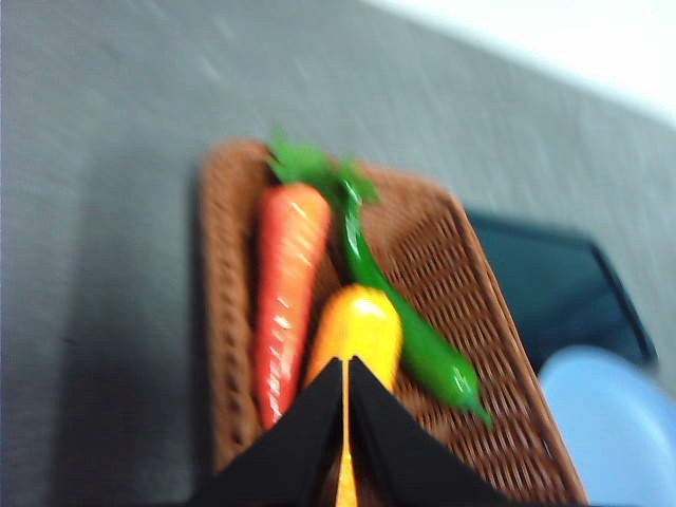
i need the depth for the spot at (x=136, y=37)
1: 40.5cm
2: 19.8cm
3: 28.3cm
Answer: 1
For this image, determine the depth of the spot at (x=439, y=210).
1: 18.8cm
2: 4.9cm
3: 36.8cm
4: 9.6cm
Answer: 3
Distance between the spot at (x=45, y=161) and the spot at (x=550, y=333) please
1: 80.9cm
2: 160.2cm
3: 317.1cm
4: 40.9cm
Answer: 4
